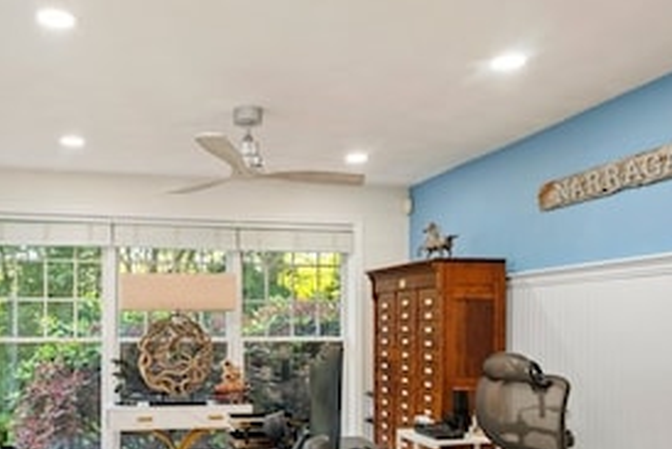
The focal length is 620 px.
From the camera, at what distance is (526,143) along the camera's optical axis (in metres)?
4.26

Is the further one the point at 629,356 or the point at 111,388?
the point at 111,388

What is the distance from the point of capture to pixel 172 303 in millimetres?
4253

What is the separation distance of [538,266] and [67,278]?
3.29 m

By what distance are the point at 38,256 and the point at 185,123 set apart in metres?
1.83

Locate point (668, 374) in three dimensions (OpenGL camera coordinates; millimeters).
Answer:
(1492, -728, -3069)

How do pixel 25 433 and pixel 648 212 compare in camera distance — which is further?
pixel 25 433

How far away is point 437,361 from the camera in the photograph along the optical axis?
4002 mm

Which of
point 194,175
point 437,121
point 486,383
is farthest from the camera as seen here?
point 194,175

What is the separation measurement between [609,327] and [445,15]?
72.6 inches

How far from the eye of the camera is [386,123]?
12.5 feet

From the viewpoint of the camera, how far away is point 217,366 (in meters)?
4.79

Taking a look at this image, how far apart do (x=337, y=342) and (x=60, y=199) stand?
249 centimetres

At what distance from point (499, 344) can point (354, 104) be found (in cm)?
182

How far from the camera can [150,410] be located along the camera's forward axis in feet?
13.2

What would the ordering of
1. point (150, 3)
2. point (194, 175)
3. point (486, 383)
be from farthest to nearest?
1. point (194, 175)
2. point (486, 383)
3. point (150, 3)

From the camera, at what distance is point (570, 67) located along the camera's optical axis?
3.17 meters

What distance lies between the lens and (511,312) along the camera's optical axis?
13.7ft

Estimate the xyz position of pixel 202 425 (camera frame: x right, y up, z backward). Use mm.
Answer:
(-947, -1417, -4063)

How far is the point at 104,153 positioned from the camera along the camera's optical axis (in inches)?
159

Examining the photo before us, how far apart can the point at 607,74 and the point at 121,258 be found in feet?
10.8

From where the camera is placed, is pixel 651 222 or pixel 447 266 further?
pixel 447 266

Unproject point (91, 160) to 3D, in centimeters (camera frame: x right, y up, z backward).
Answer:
(-171, 42, -421)
